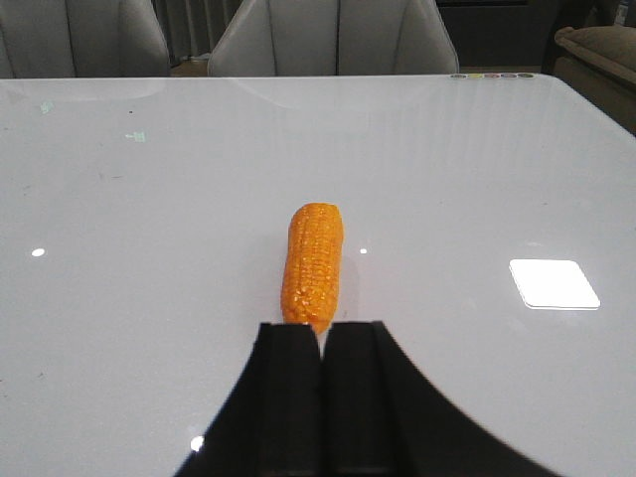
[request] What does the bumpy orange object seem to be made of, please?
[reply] It seems to be made of shiny plastic.
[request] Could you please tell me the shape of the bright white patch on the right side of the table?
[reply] Roughly rectangular
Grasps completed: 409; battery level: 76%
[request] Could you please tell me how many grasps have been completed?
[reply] 409 grasps
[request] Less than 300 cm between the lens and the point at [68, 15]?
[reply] yes
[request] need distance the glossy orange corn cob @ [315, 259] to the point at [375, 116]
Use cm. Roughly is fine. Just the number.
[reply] 41
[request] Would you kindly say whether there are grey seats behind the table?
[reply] Yes, there are
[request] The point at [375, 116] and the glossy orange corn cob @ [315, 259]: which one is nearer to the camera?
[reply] glossy orange corn cob @ [315, 259]
